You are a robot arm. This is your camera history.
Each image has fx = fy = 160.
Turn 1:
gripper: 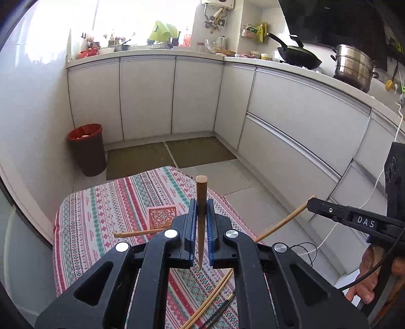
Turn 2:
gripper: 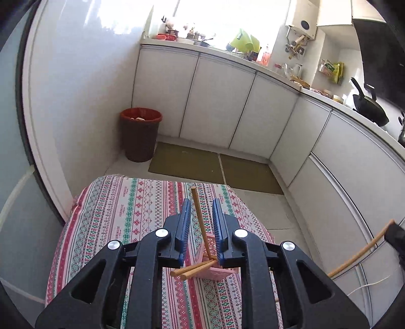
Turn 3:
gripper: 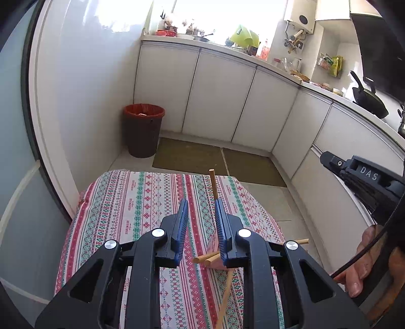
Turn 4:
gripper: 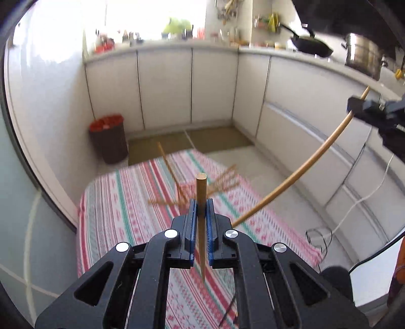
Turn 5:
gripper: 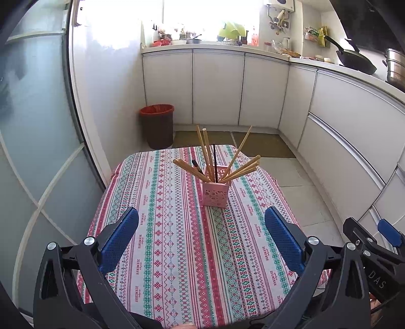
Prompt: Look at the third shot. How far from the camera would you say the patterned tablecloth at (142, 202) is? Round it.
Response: 16 inches

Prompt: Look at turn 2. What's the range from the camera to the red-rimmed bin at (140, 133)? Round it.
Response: 33 inches

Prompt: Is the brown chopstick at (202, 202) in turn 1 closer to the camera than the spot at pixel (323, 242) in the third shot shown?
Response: yep

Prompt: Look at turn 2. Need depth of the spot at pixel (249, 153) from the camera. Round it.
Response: 52 inches

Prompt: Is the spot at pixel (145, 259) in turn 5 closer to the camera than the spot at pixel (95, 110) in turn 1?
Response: yep

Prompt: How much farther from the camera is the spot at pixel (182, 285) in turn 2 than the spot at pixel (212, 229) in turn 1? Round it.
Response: 7 inches

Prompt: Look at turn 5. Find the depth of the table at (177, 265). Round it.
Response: 12 inches

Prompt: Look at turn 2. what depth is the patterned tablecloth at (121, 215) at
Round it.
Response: 15 inches

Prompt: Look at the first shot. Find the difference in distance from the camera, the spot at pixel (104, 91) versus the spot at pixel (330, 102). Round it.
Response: 15 inches

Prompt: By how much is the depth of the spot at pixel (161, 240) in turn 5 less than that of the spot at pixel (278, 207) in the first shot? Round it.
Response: 20 inches

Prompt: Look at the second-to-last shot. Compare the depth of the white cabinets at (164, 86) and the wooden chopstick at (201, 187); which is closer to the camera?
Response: the wooden chopstick

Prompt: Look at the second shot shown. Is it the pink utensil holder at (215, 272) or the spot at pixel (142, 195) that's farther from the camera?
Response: the spot at pixel (142, 195)

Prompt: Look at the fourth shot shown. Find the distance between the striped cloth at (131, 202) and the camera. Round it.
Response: 18 inches

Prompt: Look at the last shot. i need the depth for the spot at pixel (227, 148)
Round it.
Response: 27 inches

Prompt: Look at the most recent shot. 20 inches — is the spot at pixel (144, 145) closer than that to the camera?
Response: nope

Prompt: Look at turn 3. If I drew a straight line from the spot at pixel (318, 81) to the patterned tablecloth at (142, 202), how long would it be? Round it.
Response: 71 inches

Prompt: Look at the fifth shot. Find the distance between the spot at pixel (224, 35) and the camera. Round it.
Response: 44 inches

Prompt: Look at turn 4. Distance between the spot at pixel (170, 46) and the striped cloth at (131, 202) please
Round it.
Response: 41 inches

